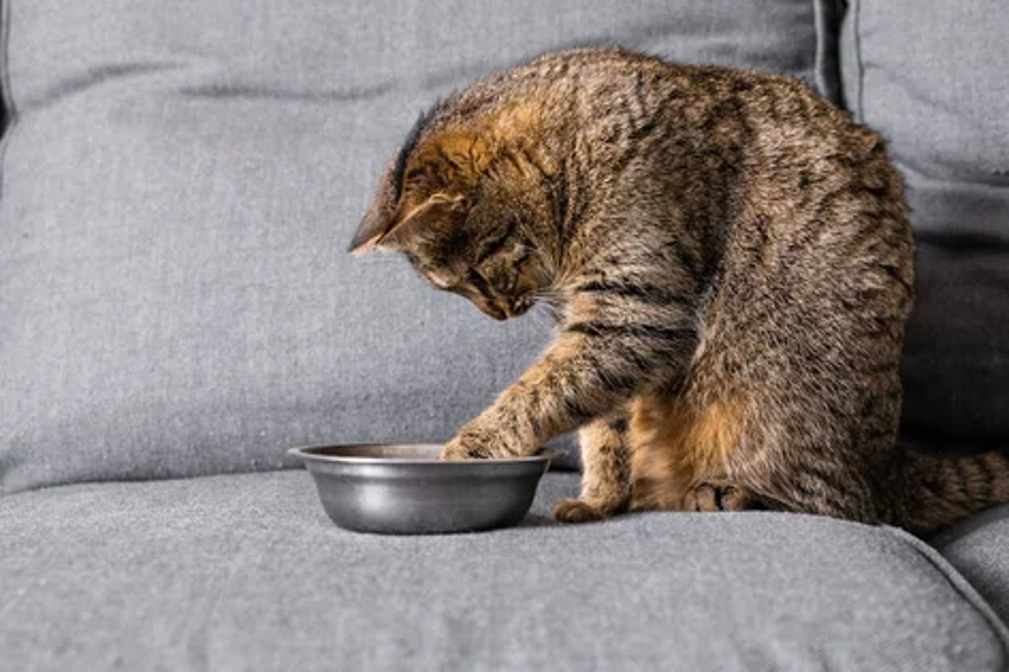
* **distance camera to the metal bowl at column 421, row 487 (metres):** 1.3
